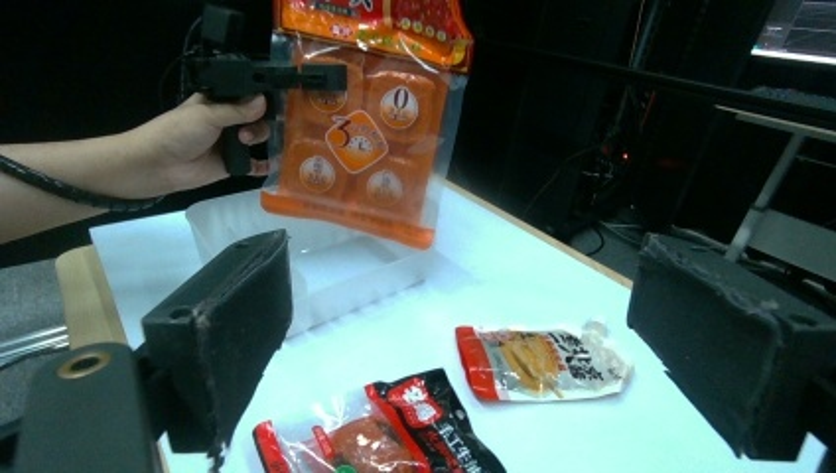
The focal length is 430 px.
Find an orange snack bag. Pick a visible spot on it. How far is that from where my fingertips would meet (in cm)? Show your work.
Where the fingertips would meet: at (451, 260), depth ≈ 11.2 cm
Orange snack bag: at (363, 156), depth ≈ 41.8 cm
Forward = object depth - fingertip depth = 41.8 - 11.2 = 30.6 cm
Right of the fingertips ≈ -6.1 cm
Down from the fingertips ≈ -8.4 cm
Total distance = √(forward² + right² + down²) = √(30.6² + (-6.1)² + (-8.4)²) = 32.3 cm
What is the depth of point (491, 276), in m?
0.528
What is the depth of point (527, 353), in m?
0.393
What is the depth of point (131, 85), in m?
0.961
